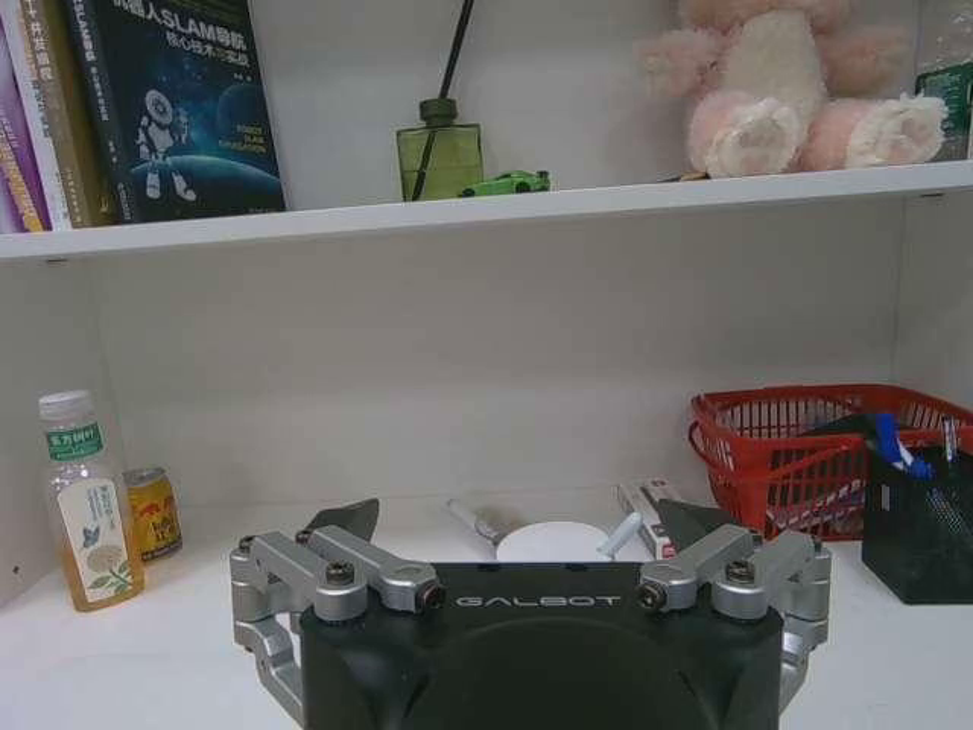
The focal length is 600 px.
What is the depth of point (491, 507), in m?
0.703
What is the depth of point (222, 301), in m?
0.720
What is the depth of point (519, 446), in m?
0.744
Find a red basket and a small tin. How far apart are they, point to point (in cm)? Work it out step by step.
Red basket: pixel (782, 479), depth ≈ 56.1 cm
Small tin: pixel (149, 487), depth ≈ 63.3 cm
Offset across the image ≈ 63.7 cm
Depth offset = 63.3 − 56.1 = 7.2 cm
Distance = √(offset across the image² + depth offset²) = √(63.7² + 7.2²) = 64.1 cm
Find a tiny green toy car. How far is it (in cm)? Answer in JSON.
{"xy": [519, 181], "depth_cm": 50.6}
